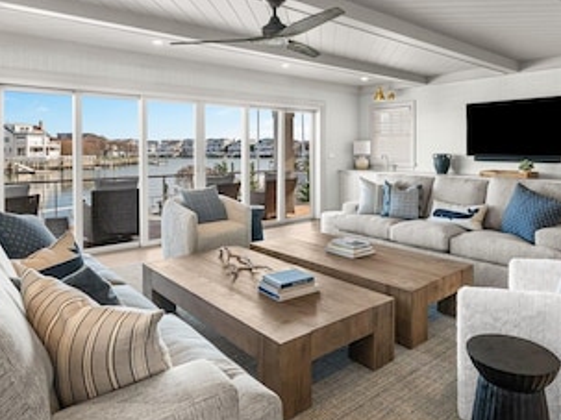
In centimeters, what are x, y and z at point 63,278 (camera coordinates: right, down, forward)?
(-96, 29, 211)

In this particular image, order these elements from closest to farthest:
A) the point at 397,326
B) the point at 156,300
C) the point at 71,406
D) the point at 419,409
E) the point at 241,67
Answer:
the point at 71,406
the point at 419,409
the point at 397,326
the point at 156,300
the point at 241,67

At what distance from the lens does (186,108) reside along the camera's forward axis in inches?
228

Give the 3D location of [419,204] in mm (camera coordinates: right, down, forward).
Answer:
(1522, -92, 4895)

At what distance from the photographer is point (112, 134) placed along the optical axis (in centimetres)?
529

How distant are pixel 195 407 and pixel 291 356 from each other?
3.21ft

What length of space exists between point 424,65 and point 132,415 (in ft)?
18.8

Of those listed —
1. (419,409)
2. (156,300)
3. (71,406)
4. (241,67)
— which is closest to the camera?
(71,406)

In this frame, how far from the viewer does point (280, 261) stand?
11.1 ft

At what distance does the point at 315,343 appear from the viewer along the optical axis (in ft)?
7.47

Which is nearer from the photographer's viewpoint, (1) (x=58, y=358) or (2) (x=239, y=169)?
(1) (x=58, y=358)

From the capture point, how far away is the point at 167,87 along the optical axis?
17.9ft

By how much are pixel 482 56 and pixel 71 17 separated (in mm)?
4197

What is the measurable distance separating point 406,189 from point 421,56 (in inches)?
65.9

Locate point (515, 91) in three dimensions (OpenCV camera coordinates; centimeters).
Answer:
(311, -158, 571)

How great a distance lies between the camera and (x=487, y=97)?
5.96m

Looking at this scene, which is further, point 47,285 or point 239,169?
point 239,169

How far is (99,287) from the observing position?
78.7 inches

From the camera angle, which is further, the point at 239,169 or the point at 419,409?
the point at 239,169

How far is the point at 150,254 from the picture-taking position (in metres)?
5.36

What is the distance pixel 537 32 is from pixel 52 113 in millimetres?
5100

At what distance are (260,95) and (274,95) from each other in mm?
259

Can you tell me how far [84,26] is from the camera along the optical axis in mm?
3965
